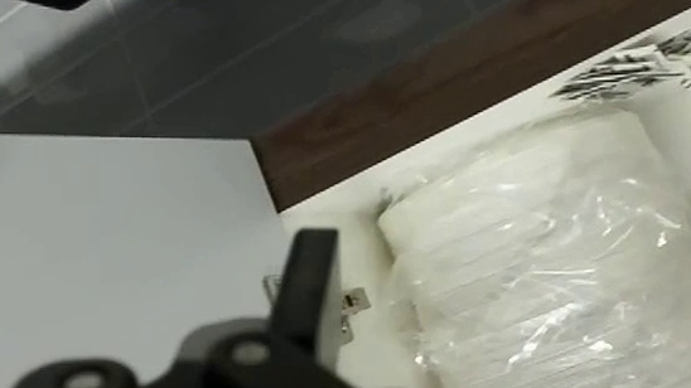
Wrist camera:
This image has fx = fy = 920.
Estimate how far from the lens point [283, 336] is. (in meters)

~0.124 m.

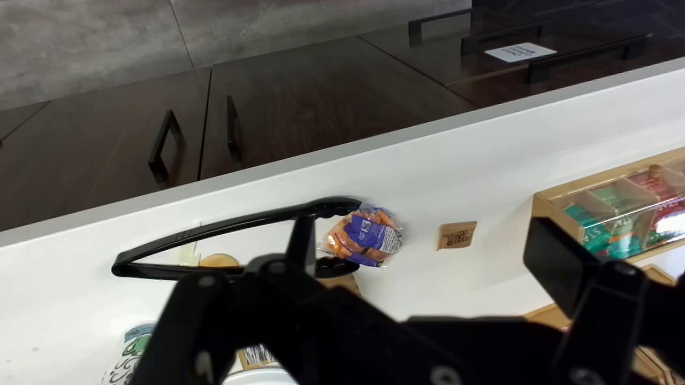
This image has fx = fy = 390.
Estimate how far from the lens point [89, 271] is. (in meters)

~0.453 m.

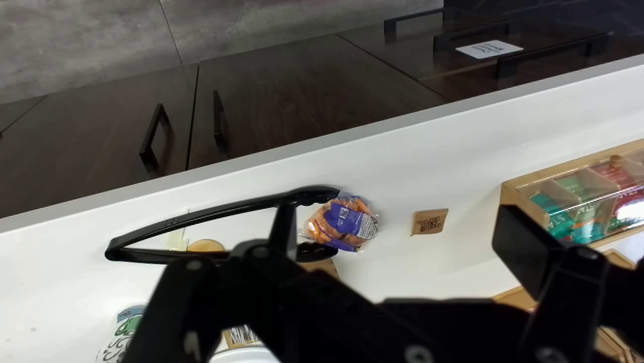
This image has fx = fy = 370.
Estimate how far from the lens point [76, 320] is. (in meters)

~0.501 m.

